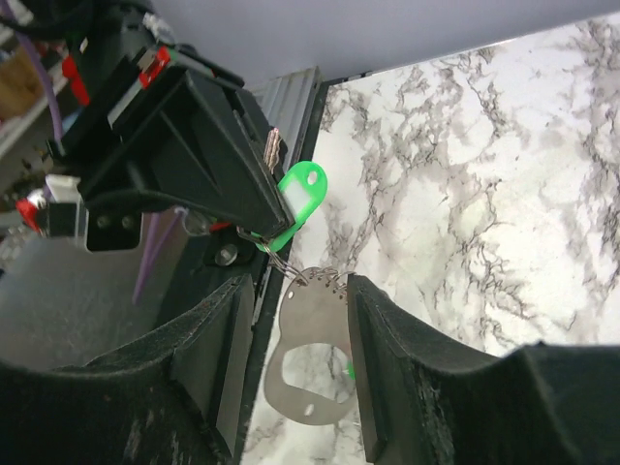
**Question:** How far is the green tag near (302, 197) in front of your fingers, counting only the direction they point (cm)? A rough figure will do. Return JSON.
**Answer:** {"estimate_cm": 4}

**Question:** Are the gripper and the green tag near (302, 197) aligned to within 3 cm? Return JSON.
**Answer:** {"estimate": true}

